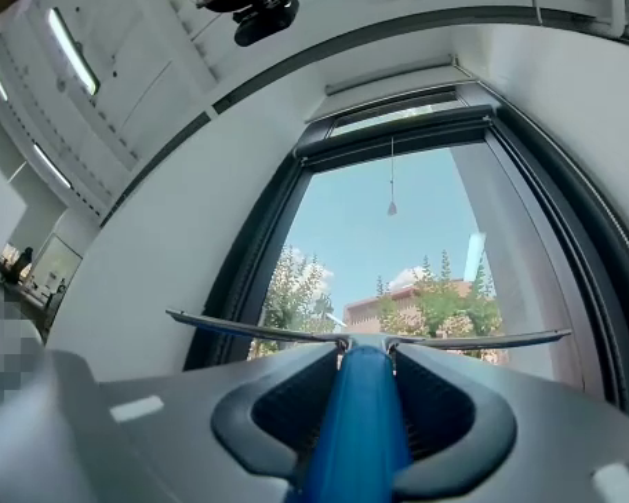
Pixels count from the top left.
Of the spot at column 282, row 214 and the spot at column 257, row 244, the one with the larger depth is the spot at column 282, row 214.
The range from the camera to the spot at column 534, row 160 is 25.5 cm.
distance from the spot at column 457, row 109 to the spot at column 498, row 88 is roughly 18.7 cm
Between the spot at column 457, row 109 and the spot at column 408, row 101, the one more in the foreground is the spot at column 457, row 109.
